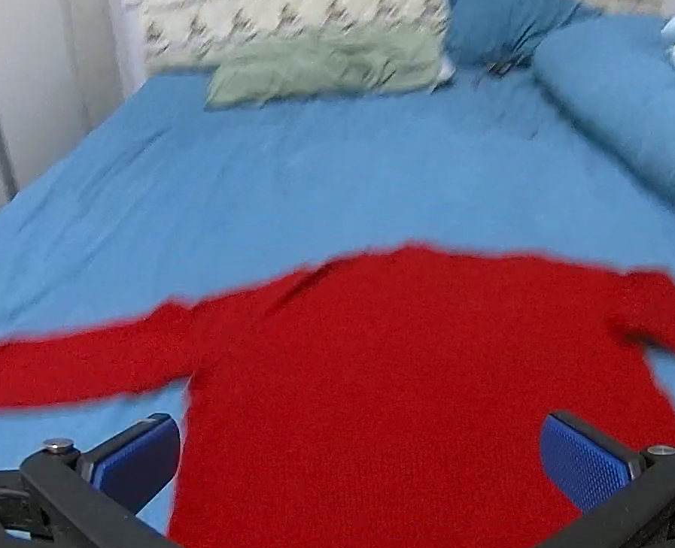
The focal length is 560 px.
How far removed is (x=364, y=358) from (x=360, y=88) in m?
1.09

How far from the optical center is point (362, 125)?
1.27 m

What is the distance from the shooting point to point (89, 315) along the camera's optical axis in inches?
26.90

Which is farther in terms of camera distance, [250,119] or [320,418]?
[250,119]

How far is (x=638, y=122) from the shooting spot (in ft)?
2.85

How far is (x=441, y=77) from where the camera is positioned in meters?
1.48

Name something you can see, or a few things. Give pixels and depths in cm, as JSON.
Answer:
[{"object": "big bed", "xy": [290, 189], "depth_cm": 96.7}, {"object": "red sweater", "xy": [410, 385], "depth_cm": 54.0}, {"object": "green pillow", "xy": [329, 67], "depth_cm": 149.6}, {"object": "dark blue pillow", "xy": [508, 10], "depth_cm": 159.9}]

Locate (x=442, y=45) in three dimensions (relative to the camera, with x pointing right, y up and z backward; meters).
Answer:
(0.336, 0.749, -1.702)

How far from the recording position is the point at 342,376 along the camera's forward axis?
1.832 feet

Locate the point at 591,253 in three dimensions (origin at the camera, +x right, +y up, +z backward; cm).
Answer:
(35.3, 3.0, -72.4)

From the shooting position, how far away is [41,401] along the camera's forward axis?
54.4cm

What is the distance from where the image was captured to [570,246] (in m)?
0.74

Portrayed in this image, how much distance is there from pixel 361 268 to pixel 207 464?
34.7 cm

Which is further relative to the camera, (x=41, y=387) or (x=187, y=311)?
(x=187, y=311)

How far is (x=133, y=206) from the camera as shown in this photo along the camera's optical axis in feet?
3.16

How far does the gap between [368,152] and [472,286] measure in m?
0.51

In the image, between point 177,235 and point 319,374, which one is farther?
point 177,235

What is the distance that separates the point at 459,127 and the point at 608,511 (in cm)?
121.5
